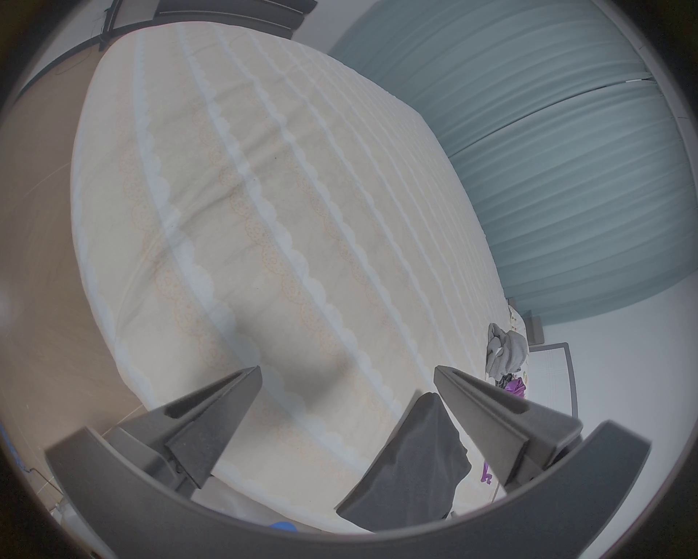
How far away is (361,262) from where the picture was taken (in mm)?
215

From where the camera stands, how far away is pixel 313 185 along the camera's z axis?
0.196 m

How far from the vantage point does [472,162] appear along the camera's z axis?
1.103 meters

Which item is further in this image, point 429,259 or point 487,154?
point 487,154

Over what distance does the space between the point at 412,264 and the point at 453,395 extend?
237mm

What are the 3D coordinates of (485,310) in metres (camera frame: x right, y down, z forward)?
(0.486, 0.110, 0.571)

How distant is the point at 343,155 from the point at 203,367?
0.967 ft

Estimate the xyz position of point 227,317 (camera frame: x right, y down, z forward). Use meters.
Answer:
(-0.084, 0.027, 0.117)

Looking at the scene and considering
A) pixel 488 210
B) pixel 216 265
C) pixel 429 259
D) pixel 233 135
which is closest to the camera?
pixel 216 265

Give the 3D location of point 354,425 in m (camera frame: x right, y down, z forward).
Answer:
(0.007, 0.142, 0.156)

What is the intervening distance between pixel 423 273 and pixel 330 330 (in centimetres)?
20.6

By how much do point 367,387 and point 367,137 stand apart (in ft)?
1.347

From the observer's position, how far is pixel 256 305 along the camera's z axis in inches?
5.22

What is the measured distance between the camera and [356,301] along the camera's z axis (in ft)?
0.644

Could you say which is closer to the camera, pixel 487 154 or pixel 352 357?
pixel 352 357

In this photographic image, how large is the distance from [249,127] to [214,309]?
0.192 metres

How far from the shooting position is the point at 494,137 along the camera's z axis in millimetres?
914

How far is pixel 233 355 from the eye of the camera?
11.2 centimetres

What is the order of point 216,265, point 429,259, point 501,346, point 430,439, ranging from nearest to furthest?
point 216,265
point 430,439
point 429,259
point 501,346

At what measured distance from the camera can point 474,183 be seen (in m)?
1.171

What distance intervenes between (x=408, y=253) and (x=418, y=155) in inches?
16.25

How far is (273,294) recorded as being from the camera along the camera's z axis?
0.469 ft

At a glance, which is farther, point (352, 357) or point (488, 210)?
point (488, 210)
